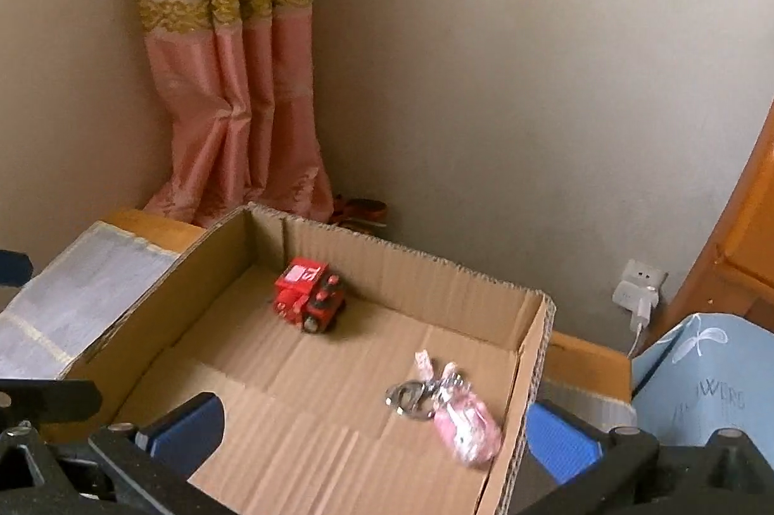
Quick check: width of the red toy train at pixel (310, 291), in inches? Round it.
Approximately 2 in
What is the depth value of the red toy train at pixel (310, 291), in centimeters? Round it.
Approximately 35 cm
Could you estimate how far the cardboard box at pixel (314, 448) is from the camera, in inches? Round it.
Approximately 11 in
